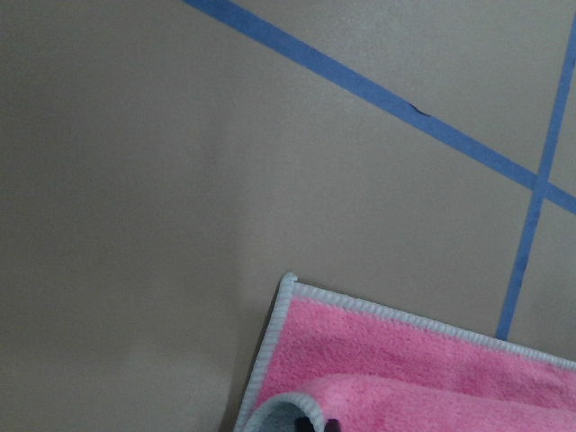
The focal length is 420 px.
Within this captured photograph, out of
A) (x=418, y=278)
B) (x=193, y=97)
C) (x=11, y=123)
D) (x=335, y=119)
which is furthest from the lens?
(x=418, y=278)

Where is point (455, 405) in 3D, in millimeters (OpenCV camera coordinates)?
(85, 95, 211)

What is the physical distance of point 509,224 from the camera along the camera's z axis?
24.2 cm

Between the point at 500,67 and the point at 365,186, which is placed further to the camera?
the point at 500,67

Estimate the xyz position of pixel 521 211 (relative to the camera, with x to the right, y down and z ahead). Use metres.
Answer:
(0.138, -0.004, 0.246)

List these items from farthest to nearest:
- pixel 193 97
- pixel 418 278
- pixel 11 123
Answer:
1. pixel 418 278
2. pixel 193 97
3. pixel 11 123

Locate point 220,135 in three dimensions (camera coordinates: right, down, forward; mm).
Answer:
(-29, -35, 178)

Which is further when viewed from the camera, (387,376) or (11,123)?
(387,376)

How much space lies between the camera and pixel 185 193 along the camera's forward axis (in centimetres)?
17.2

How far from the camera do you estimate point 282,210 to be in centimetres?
18.9

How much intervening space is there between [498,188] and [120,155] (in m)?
0.200

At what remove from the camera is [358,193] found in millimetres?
204

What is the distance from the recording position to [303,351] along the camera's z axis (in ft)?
0.628

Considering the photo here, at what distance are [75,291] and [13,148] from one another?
0.056m

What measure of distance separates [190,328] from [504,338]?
18.2 centimetres

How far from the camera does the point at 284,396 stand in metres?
0.168

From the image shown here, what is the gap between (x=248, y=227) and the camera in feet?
0.601

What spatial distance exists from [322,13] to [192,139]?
3.43 inches

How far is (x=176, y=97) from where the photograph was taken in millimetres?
170

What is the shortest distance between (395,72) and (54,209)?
16.7cm

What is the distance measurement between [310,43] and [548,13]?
0.167m

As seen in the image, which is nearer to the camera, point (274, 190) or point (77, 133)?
point (77, 133)

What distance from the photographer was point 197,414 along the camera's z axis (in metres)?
0.176
